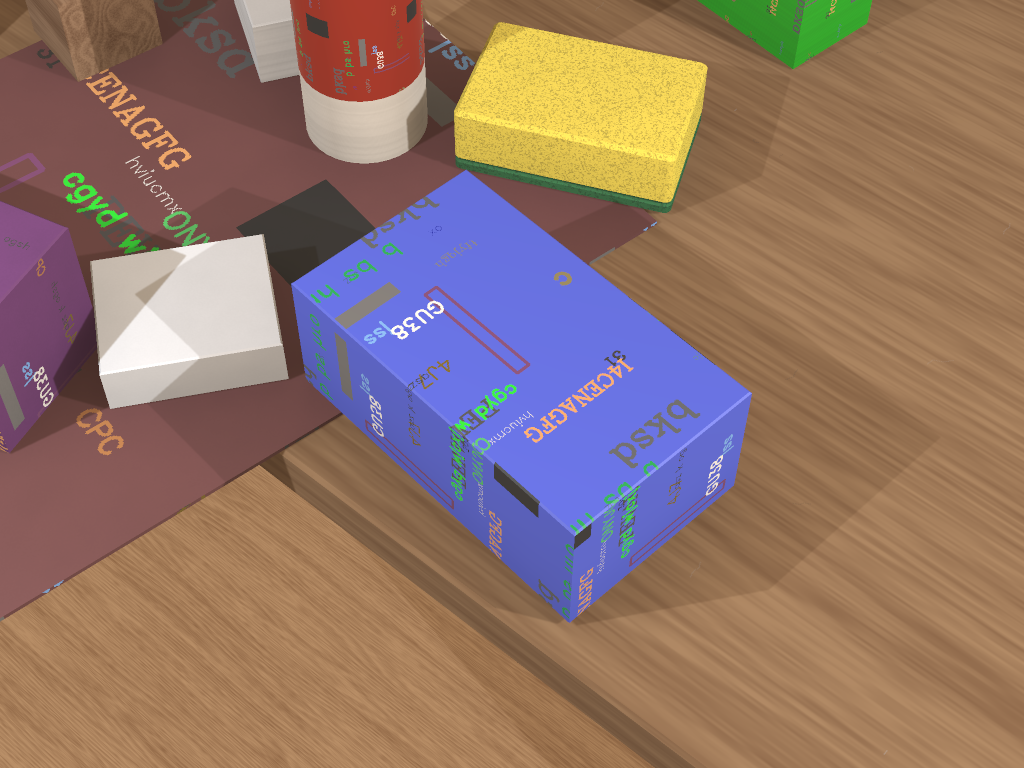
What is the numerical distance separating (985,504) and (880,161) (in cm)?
20.0

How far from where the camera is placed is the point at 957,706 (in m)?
0.625

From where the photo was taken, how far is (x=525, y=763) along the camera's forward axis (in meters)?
1.379

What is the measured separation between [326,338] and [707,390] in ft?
0.512

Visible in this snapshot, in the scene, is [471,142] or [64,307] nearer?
[64,307]

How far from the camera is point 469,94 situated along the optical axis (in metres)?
0.773

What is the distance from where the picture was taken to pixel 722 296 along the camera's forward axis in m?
0.749

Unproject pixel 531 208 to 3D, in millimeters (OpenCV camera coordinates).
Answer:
(9, -83, 779)

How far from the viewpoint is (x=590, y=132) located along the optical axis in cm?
75.8

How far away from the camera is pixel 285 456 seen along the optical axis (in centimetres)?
69.6

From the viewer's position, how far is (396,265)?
671 millimetres

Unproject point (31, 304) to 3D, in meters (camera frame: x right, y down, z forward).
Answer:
(-0.194, -0.032, 0.666)

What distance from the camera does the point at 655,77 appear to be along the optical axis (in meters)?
0.781

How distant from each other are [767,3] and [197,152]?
0.962 ft

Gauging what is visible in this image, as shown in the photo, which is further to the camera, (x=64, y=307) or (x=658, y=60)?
(x=658, y=60)

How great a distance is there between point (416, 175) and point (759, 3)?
19.9 centimetres

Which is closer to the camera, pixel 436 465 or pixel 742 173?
pixel 436 465
